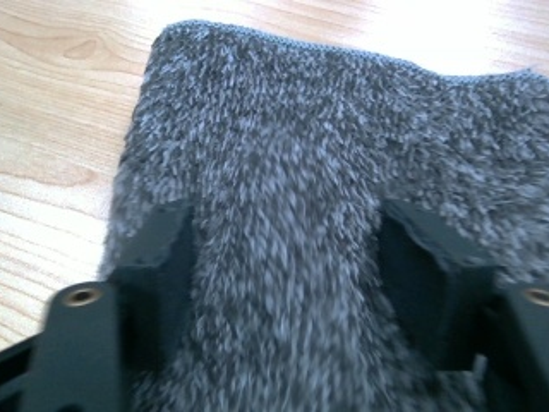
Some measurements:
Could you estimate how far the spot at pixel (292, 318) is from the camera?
about 8.2cm
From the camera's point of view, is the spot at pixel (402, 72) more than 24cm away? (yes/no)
no
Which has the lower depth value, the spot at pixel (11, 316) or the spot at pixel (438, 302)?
the spot at pixel (438, 302)
